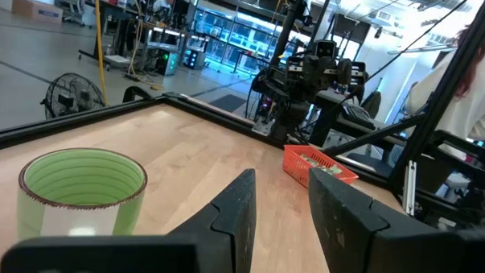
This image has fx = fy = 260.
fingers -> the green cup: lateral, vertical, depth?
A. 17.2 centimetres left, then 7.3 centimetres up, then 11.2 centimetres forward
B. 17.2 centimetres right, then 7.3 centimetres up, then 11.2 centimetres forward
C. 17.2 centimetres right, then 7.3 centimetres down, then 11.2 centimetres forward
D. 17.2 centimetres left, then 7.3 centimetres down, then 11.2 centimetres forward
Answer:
D. 17.2 centimetres left, then 7.3 centimetres down, then 11.2 centimetres forward
